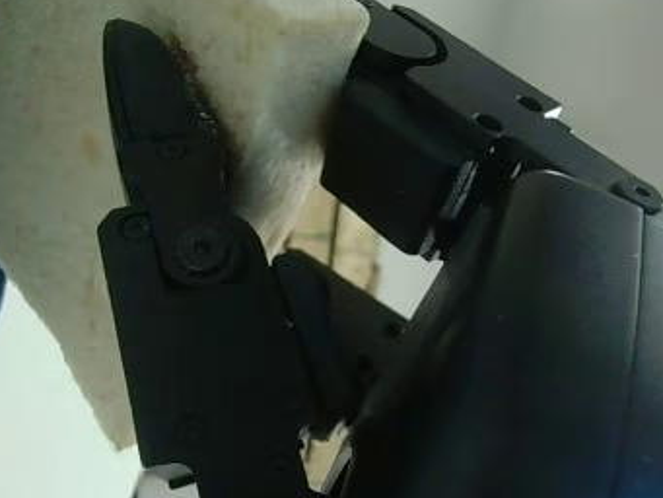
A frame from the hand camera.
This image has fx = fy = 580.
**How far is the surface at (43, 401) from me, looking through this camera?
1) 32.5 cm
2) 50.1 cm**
1) 32.5 cm

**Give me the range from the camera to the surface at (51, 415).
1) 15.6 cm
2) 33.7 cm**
2) 33.7 cm

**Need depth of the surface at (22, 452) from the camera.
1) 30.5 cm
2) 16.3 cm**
1) 30.5 cm

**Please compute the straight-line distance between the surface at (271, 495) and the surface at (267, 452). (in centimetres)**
0.5 cm.

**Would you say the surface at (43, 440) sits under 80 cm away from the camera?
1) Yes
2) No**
1) Yes

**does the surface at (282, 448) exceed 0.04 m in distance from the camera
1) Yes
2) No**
1) Yes

